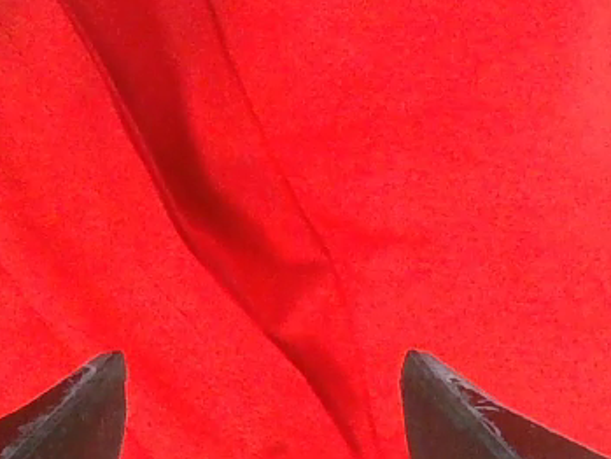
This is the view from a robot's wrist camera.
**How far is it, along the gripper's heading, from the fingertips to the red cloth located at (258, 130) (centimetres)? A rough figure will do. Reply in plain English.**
7 centimetres from the fingertips.

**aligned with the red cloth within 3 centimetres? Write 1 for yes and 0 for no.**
1

